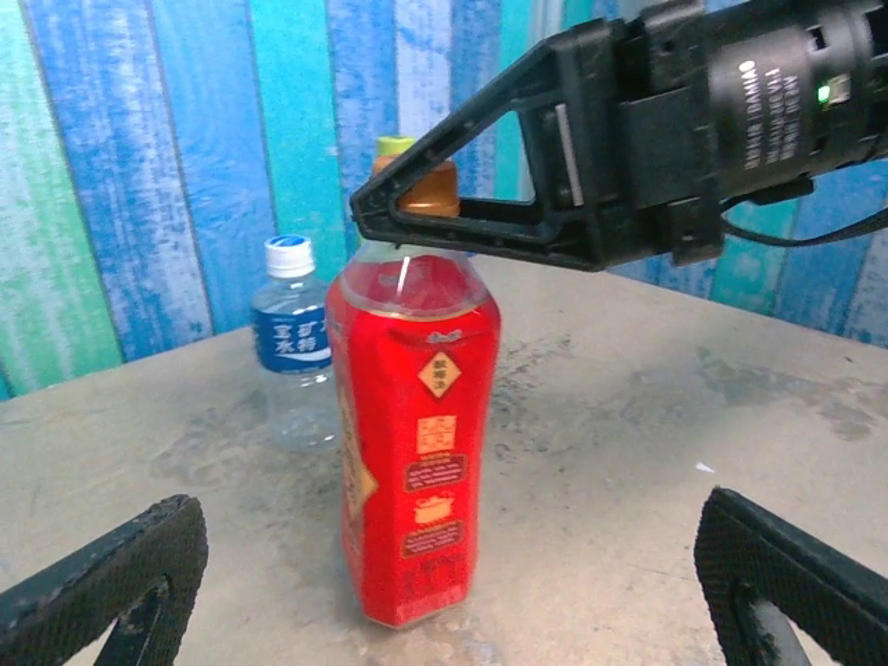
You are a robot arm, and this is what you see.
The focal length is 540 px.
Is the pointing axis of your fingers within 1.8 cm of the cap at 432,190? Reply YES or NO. NO.
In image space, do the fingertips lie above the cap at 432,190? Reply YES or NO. NO.
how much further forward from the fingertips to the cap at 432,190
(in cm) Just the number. 11.2
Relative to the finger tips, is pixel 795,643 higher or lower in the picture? Lower.
